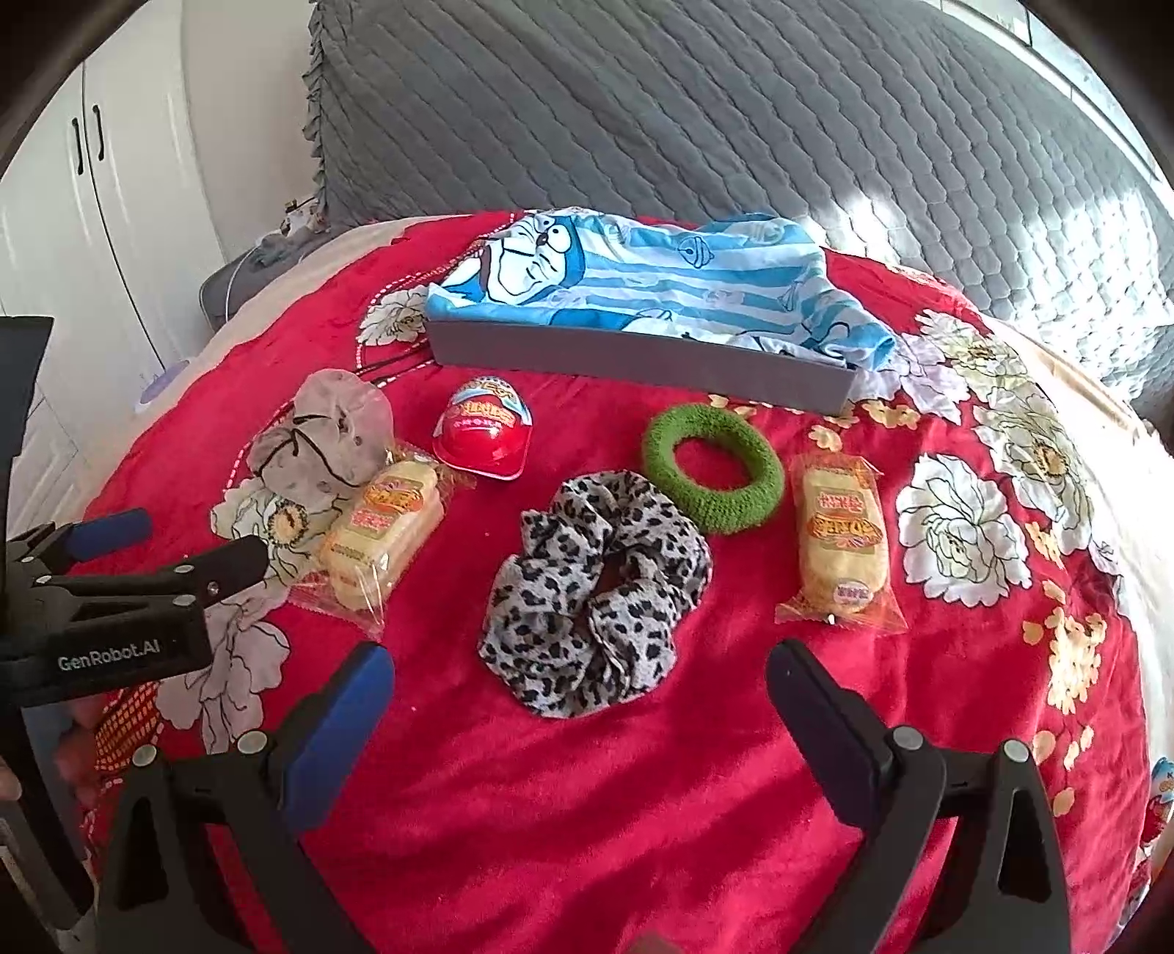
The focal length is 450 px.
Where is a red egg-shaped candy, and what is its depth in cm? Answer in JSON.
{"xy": [485, 426], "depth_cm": 22.7}
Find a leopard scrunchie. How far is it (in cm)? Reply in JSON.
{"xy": [597, 595], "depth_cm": 17.4}
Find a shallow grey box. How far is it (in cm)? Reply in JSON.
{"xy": [639, 360], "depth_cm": 28.2}
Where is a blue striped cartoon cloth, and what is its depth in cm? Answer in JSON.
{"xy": [646, 272], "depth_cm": 40.1}
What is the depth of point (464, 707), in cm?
16.0
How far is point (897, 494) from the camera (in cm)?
20.5
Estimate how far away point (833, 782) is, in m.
0.07
